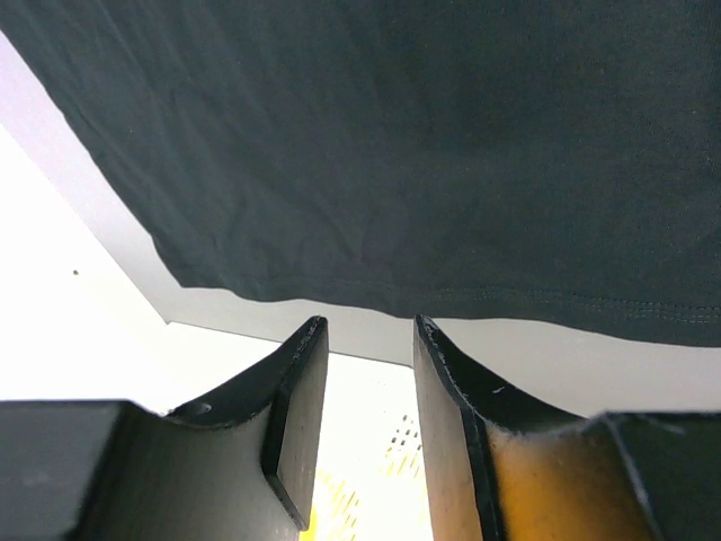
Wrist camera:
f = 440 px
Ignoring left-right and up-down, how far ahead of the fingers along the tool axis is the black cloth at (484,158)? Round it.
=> approximately 0.07 meters
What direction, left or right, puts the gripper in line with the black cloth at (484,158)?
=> right
